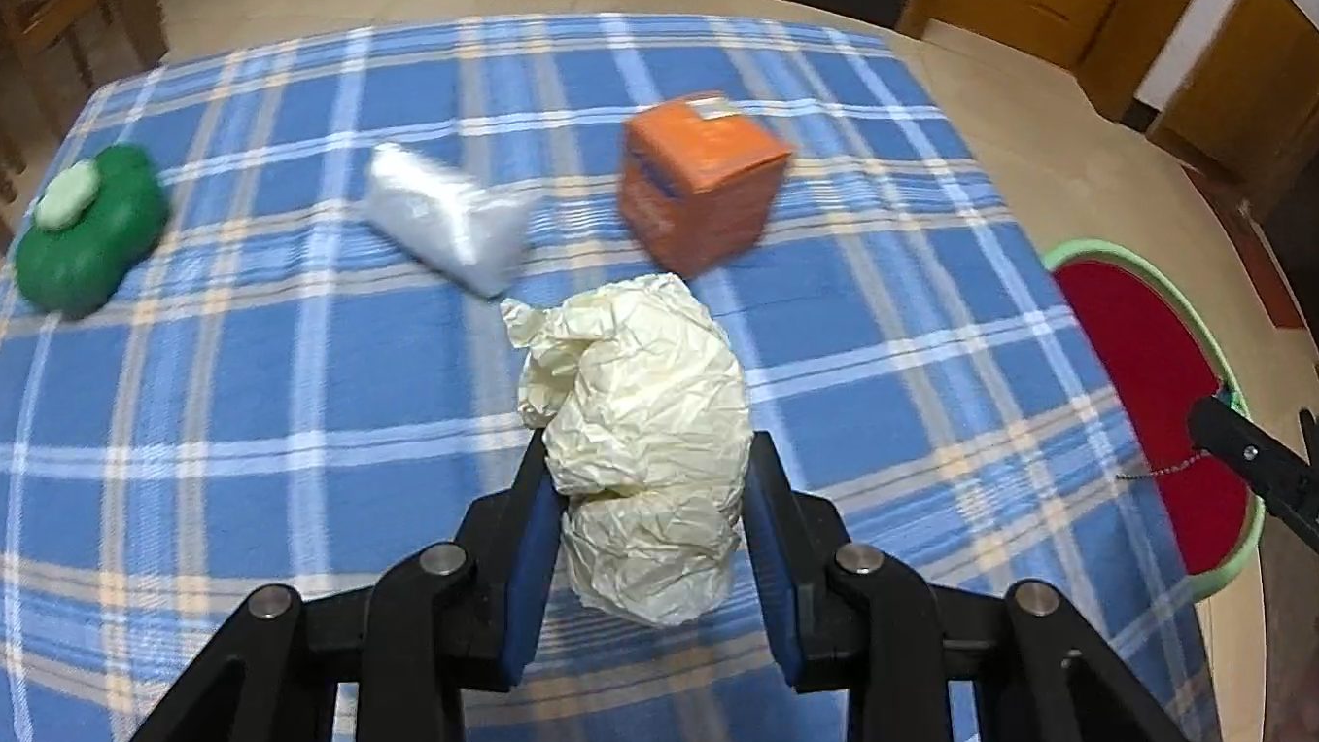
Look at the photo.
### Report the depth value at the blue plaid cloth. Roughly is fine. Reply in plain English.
The range from the camera to the blue plaid cloth is 17 centimetres.

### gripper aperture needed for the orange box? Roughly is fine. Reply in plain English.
To grasp the orange box, the gripper must open about 7 centimetres.

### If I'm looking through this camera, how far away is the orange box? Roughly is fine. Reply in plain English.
The orange box is at a depth of 19 centimetres.

